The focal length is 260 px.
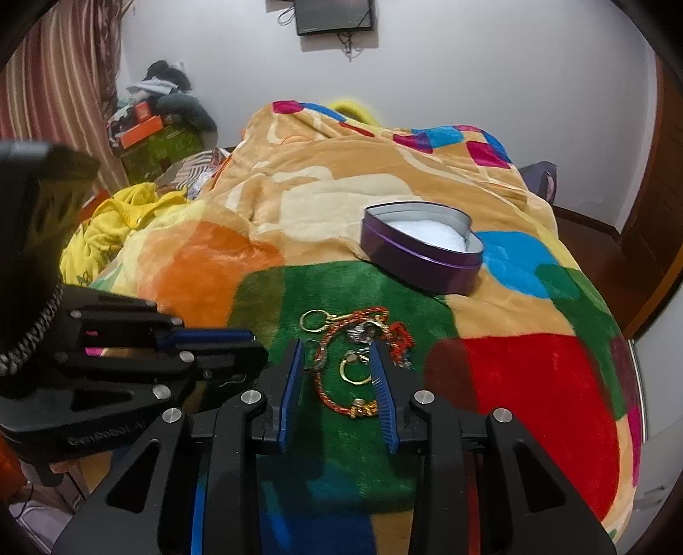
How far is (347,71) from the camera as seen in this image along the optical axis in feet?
3.472

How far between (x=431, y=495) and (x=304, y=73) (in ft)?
5.263

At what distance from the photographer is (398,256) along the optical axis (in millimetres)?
180

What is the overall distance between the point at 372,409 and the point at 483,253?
126mm

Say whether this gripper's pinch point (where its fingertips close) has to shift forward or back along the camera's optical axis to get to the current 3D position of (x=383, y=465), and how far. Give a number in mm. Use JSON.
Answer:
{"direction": "back", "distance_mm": 30}

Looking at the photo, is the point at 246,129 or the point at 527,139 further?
the point at 527,139

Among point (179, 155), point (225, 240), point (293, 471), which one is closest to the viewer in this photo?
point (293, 471)

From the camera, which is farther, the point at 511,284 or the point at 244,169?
the point at 244,169

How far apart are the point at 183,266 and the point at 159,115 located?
5.347 ft

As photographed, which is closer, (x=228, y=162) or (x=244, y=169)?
(x=244, y=169)

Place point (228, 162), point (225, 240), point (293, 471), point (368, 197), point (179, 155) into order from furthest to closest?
point (179, 155), point (228, 162), point (368, 197), point (225, 240), point (293, 471)

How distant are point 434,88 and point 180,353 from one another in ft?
4.864

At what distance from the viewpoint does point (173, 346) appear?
0.371ft

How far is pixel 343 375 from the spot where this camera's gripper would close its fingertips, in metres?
0.016

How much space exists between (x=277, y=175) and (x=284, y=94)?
1278 millimetres

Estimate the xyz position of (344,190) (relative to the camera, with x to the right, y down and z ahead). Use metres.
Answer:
(0.015, -0.115, 0.317)

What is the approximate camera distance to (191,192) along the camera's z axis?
640 mm

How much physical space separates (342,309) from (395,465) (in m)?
0.105

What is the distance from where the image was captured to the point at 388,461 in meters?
0.100

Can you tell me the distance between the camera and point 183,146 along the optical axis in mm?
1358

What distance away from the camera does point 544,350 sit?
0.126 m

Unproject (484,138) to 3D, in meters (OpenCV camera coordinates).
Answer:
(0.422, -0.400, 0.565)

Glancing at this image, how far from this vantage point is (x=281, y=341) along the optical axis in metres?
0.160

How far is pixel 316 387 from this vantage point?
131 mm

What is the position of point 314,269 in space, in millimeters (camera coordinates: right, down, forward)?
(-14, -10, 210)

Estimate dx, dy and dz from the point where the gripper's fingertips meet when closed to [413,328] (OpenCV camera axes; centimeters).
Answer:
(5.0, -0.7, 3.1)

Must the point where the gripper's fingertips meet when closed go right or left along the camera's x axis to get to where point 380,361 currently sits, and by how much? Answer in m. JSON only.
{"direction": "right", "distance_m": 0.018}
